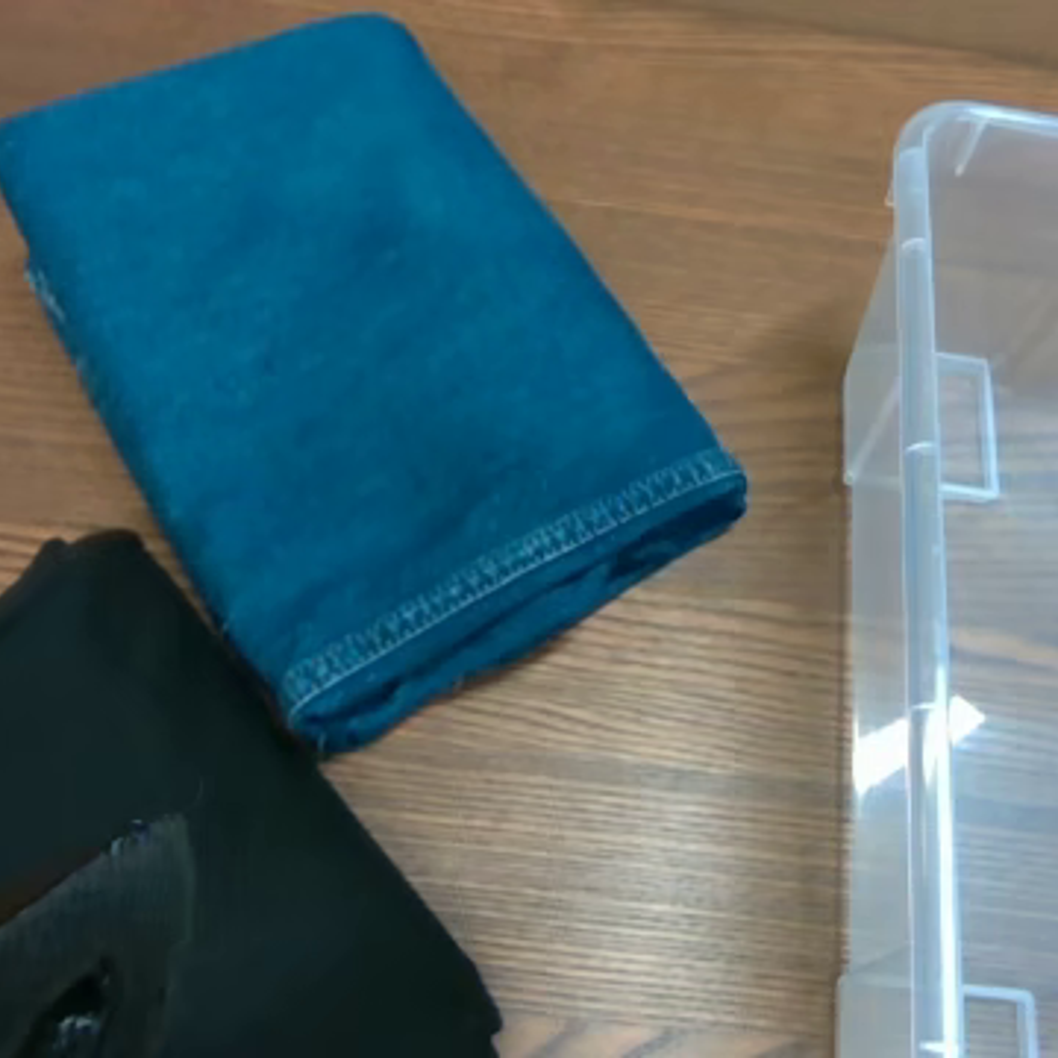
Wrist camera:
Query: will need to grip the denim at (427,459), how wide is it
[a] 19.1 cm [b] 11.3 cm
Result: a
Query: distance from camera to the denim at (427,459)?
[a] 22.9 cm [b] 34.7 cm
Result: b
